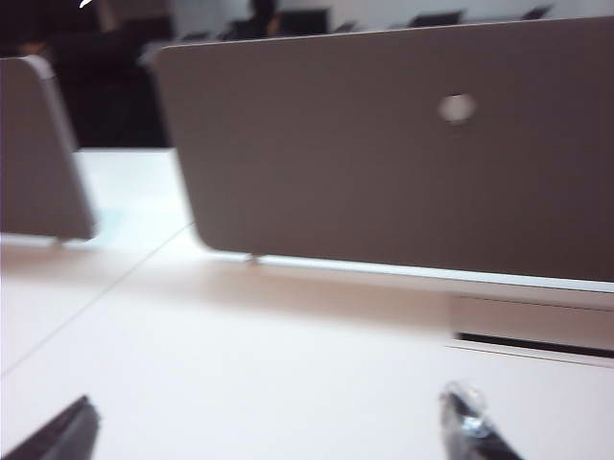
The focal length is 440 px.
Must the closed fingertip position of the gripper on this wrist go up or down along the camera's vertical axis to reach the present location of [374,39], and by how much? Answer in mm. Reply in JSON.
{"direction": "up", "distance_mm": 260}

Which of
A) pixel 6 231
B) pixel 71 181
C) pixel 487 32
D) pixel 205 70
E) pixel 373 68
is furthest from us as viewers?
pixel 6 231

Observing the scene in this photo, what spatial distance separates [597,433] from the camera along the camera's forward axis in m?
0.39

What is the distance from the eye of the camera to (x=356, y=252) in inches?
25.41

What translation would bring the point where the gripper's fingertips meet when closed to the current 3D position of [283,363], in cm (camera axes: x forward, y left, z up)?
(40.7, 2.4, -11.8)

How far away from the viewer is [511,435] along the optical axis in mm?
399

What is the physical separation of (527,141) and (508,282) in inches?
8.17

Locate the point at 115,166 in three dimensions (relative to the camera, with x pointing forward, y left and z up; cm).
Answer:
(133.4, 59.9, 19.0)

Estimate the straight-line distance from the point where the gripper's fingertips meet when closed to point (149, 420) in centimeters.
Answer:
41.2

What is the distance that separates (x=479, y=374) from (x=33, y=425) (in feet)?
1.53

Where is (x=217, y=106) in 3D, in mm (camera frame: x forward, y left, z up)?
(607, 132, 169)

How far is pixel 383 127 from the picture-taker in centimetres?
55.8

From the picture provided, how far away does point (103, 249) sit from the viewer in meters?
0.81

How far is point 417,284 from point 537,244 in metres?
0.16

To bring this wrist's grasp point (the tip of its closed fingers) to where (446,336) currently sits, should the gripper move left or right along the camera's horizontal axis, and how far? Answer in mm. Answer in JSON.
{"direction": "right", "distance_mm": 170}

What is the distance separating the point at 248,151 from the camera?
24.53 inches

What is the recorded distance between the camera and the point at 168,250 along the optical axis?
2.588ft

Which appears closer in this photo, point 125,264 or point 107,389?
point 107,389

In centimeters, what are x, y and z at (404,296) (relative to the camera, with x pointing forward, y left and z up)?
(60.7, -12.8, -9.5)

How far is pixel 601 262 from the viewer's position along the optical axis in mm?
556

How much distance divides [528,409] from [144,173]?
112.4 centimetres

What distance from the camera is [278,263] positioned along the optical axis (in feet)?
2.35

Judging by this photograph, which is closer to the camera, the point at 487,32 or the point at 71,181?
the point at 487,32

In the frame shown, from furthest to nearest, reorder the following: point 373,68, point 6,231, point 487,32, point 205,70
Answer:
point 6,231, point 205,70, point 373,68, point 487,32

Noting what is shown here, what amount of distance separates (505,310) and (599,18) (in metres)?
0.35

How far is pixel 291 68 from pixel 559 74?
310 millimetres
